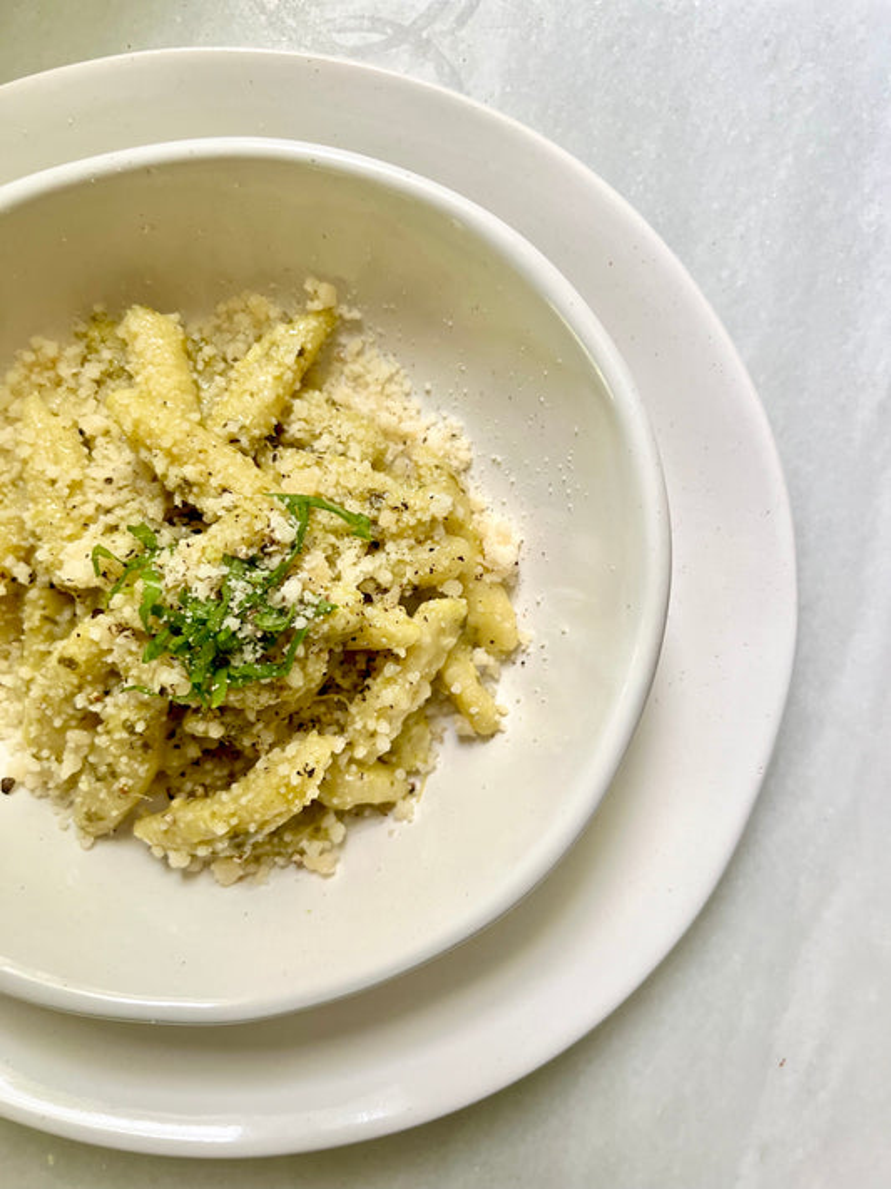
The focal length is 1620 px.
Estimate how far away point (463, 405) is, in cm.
37.2
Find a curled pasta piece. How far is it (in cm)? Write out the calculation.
Pixel: (243, 803)
Edge pixels: (156, 848), (341, 746)
Size in the image = √((341 − 156)² + (848 − 746)²) = 211 px
Actual size ≈ 4.4 cm
Distance = focal length × actual size ÷ size in the image = 1620 × 4.4 ÷ 211 = 33.8 cm
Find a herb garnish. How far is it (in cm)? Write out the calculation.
Pixel: (226, 616)
Edge pixels: (149, 636), (370, 539)
Size in the image = √((370 − 149)² + (636 − 539)²) = 241 px
Actual size ≈ 4.9 cm
Distance = focal length × actual size ÷ size in the image = 1620 × 4.9 ÷ 241 = 32.9 cm
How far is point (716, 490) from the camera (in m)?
0.358
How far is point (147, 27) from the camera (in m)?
0.386
